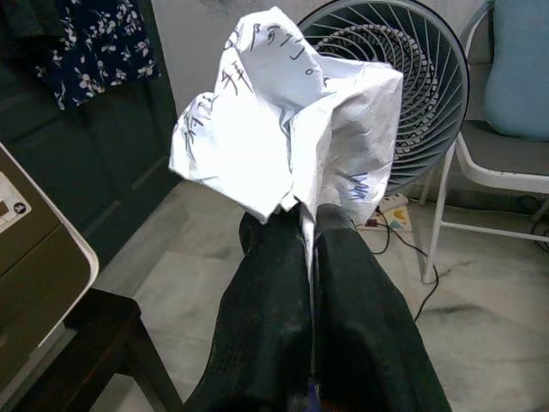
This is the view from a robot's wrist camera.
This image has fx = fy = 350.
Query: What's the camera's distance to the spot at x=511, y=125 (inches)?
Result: 35.9 inches.
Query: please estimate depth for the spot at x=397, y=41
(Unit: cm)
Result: 41.5 centimetres.
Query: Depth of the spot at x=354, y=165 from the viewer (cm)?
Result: 11.5 centimetres.
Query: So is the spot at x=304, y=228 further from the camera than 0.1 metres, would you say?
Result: No.
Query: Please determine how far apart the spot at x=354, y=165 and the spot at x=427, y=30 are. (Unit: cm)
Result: 37.2 centimetres.
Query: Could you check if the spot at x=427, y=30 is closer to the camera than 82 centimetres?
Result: Yes.
